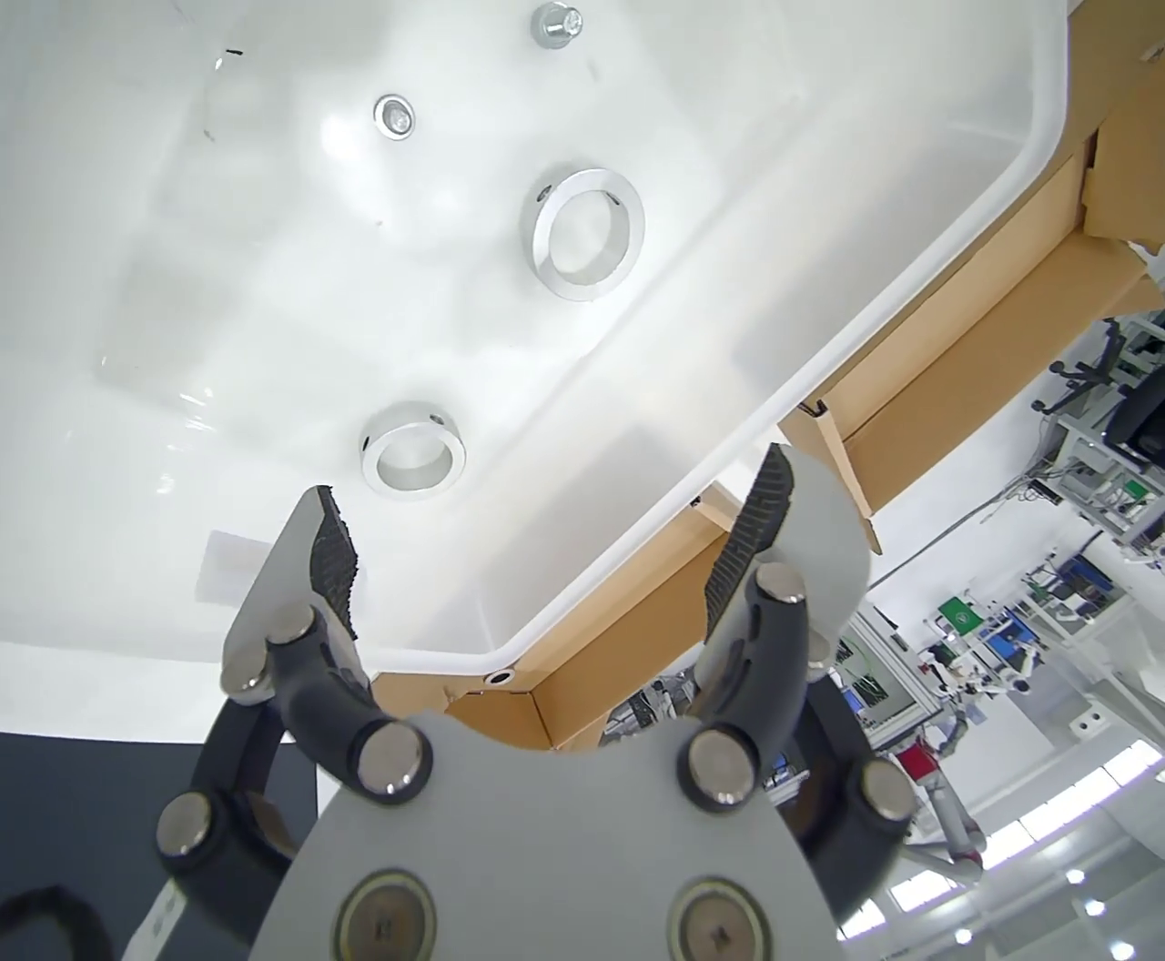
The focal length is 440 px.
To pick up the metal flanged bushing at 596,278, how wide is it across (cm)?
Best guess: 5.1 centimeters.
